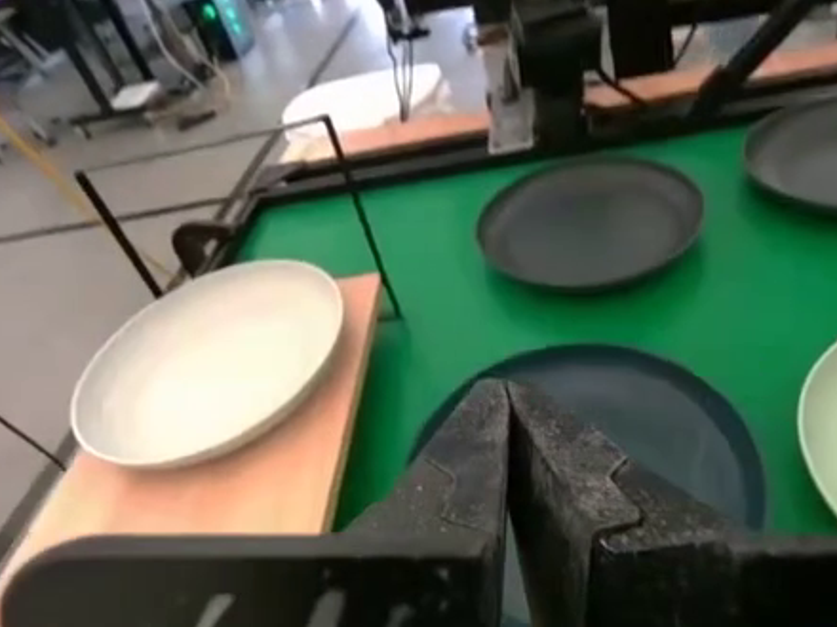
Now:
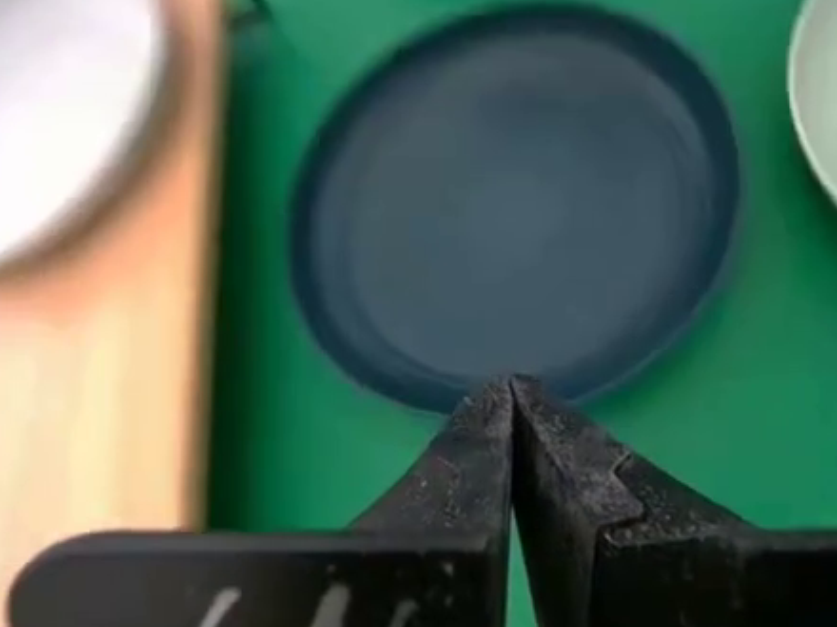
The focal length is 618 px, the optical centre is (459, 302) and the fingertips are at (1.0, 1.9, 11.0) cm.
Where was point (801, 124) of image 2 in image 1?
[807, 448]
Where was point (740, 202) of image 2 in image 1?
[766, 513]
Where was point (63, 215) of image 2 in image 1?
[228, 437]
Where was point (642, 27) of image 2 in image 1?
[693, 376]
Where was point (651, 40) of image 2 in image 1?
[700, 386]
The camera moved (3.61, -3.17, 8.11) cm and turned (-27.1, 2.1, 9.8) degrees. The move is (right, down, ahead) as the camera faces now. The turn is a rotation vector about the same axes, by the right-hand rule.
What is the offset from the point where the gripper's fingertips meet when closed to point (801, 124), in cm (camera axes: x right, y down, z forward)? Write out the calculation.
In image 1: (807, 448)
Lens distortion: too large to triangulate
Estimated depth ≈ 22.9 cm
Right of the camera ≈ 12.8 cm
Down from the camera ≈ -6.7 cm
From the fingertips = (right, down, depth) - fingertips = (12.8, -6.7, 22.9) - (1.0, 1.9, 11.0) = (11.8, -8.6, 11.9) cm
Between the fingers? no
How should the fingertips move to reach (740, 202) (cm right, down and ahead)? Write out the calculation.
In image 1: (766, 513)
Lens distortion: too large to triangulate
Estimated depth ≈ 22.8 cm
Right of the camera = (x - centre x) × depth / focal length = (740 - 459) × 22.8 / 618 = 10.4 cm
Down from the camera = (y - centre y) × depth / focal length = (202 - 302) × 22.8 / 618 = -3.7 cm
From the fingertips = (right, down, depth) - fingertips = (10.4, -3.7, 22.8) - (1.0, 1.9, 11.0) = (9.4, -5.6, 11.8) cm
Between the fingers? no
